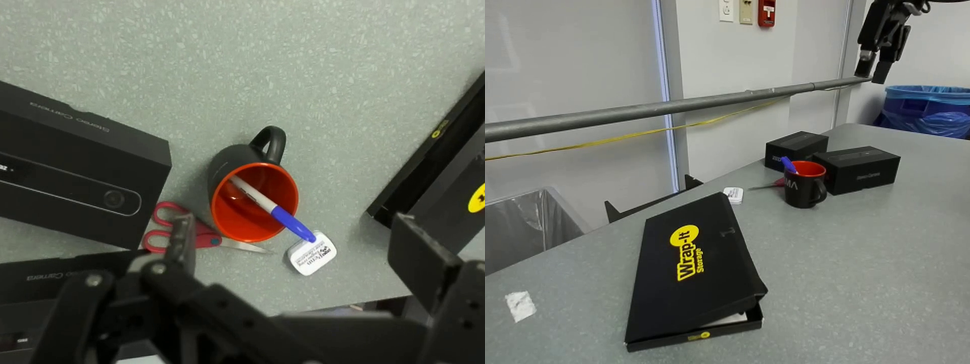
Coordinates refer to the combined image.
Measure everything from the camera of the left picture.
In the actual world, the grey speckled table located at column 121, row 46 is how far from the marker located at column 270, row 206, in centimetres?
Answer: 21.6 centimetres
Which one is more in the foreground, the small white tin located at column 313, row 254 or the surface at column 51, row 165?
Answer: the surface at column 51, row 165
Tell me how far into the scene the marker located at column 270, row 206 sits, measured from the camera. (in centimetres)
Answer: 37.5 centimetres
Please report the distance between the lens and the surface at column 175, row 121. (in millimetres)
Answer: 402 millimetres
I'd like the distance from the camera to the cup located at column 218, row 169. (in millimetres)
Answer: 382 millimetres
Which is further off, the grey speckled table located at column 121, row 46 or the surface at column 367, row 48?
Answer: the surface at column 367, row 48
